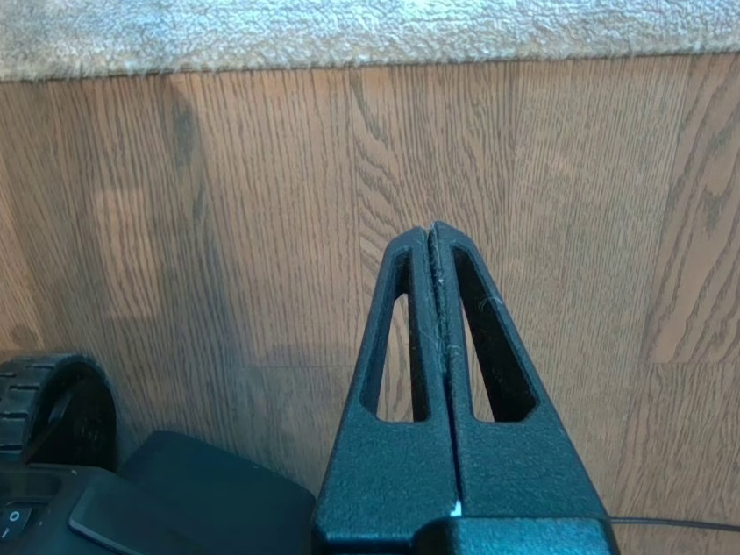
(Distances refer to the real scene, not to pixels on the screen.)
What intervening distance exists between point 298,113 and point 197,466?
1.096 feet

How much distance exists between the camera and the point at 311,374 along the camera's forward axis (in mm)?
544

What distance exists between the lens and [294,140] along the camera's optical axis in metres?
0.45

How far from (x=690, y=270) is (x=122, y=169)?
1.592ft

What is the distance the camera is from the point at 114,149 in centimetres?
46.5

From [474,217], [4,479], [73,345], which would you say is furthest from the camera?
[73,345]

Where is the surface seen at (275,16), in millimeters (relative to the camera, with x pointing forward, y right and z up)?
(405, -68, 189)

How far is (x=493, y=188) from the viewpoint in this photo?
1.481ft

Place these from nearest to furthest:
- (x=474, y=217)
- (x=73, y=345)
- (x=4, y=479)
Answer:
(x=4, y=479)
(x=474, y=217)
(x=73, y=345)

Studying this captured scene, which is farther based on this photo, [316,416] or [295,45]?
[316,416]

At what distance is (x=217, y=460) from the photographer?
0.54 m

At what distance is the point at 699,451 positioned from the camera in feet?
1.80

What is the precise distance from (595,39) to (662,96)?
70mm

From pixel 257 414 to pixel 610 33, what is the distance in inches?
18.03

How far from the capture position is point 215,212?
1.580ft

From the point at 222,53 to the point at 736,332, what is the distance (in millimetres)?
493

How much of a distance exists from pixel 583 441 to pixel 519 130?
31.4 centimetres

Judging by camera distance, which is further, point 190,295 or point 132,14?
point 190,295

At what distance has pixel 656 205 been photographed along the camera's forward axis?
0.45 meters

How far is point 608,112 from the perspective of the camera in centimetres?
42.0

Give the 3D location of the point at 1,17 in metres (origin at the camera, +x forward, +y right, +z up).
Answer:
(0.417, -0.273, 0.193)

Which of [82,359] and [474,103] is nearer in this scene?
[474,103]

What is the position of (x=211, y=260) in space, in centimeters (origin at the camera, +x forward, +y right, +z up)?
(50.2, -14.0, 1.5)
